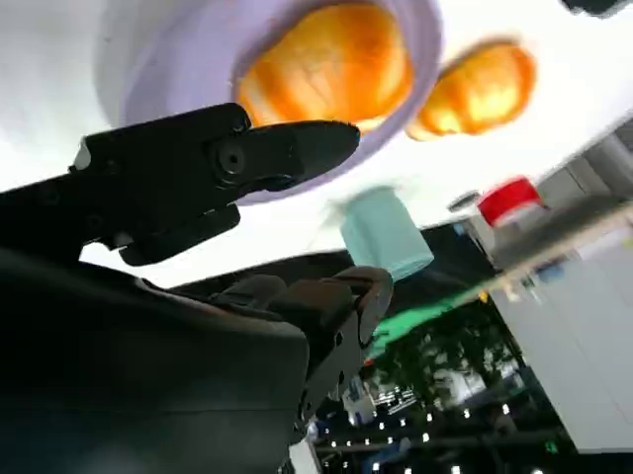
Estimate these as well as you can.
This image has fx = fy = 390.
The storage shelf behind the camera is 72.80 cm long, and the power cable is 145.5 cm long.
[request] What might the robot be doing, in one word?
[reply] Grasping
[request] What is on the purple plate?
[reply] A bread roll
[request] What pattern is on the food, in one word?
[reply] Stripes
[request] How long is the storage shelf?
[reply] The storage shelf is 72.80 cm long.
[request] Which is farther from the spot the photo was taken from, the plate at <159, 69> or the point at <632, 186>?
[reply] point at <632, 186>
